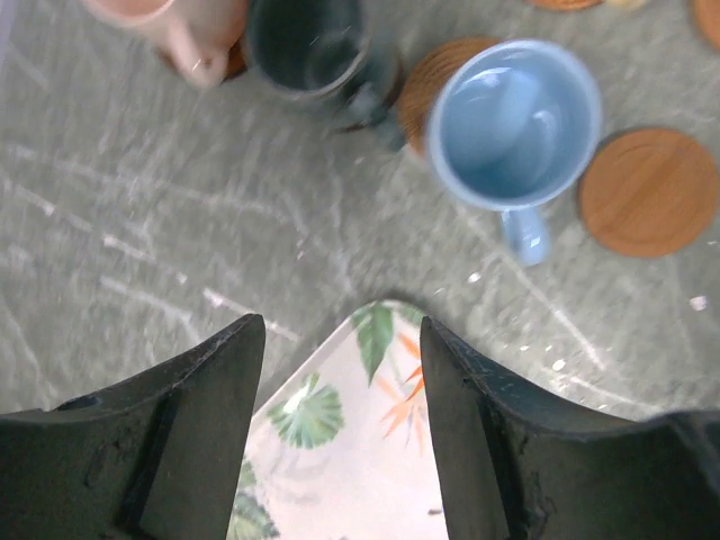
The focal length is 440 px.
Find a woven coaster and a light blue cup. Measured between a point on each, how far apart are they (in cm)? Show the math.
Woven coaster: pixel (648, 188), depth: about 30.8 cm
Light blue cup: pixel (515, 123), depth: about 31.5 cm
Difference across the image: about 10.3 cm
Depth difference = 31.5 - 30.8 = 0.7 cm
Total distance = sqrt(difference across the image^2 + depth difference^2) = sqrt(10.3^2 + 0.7^2) = 10.3 cm
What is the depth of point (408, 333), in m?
0.362
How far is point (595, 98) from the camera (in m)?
0.234
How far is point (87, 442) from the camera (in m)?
0.054
